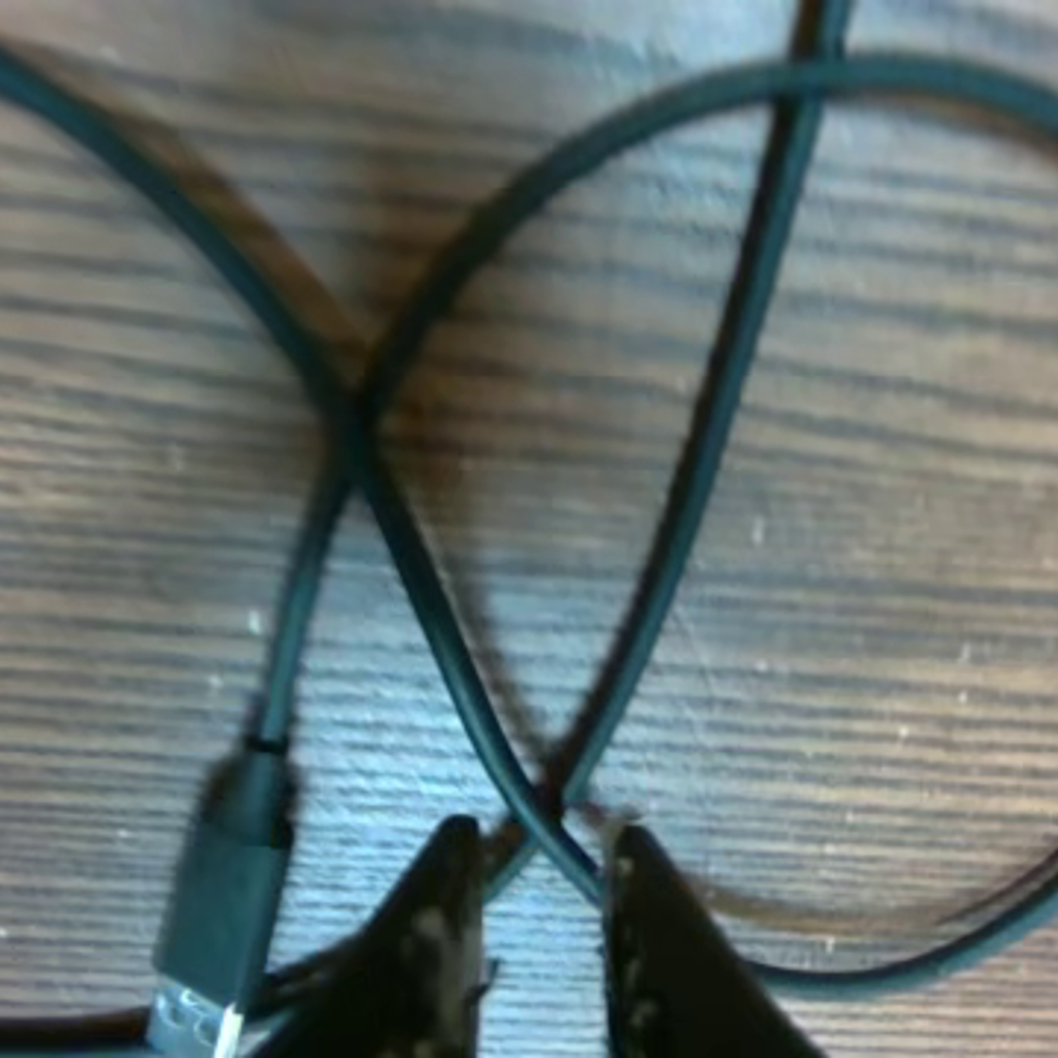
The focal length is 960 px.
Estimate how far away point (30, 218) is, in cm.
10.4
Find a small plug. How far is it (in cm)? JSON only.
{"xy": [236, 856], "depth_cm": 12.8}
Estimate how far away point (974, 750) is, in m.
0.14
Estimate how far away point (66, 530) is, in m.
0.12
